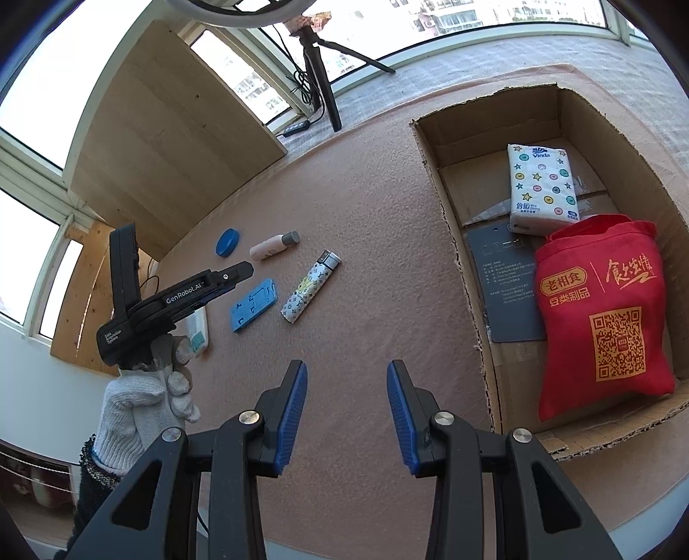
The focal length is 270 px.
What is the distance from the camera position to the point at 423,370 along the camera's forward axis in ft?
0.614

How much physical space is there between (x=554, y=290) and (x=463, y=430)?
110 mm

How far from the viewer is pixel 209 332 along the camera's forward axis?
1.181 feet

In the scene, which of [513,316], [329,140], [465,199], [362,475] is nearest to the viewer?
[513,316]

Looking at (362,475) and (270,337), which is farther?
(270,337)

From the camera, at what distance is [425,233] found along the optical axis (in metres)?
0.225

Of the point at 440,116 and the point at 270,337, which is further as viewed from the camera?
the point at 270,337

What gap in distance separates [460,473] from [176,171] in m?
0.632

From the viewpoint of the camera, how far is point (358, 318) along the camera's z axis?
233 millimetres

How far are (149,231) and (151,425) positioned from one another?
61.4 cm

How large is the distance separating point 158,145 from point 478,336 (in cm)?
61.4

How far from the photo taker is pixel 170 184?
45.8 centimetres

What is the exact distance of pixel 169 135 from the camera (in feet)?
1.186

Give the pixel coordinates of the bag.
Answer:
(603,319)

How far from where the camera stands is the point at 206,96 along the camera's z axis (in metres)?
0.312

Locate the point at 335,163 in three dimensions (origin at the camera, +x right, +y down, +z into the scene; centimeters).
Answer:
(-1.5, -18.7, 33.4)

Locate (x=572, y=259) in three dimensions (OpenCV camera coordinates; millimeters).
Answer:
(134, -24, 113)

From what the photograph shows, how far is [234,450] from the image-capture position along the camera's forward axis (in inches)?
2.44
